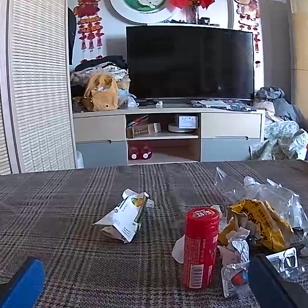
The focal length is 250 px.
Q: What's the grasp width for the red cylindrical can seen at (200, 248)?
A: 3.5 centimetres
